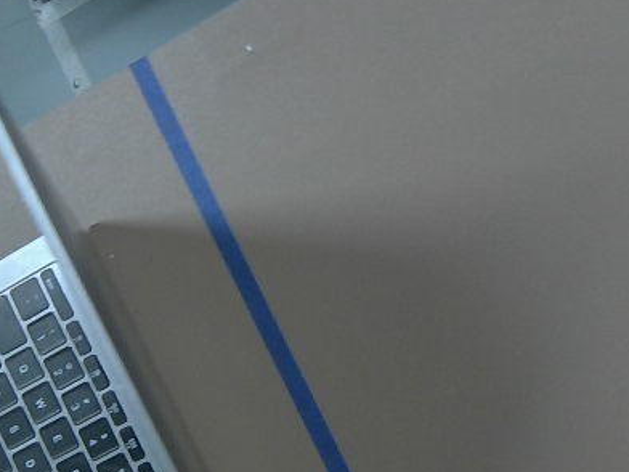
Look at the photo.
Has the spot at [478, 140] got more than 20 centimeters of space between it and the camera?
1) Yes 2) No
1
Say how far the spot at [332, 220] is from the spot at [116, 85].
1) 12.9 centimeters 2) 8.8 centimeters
1
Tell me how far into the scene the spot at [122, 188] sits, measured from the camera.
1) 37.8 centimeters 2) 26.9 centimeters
1
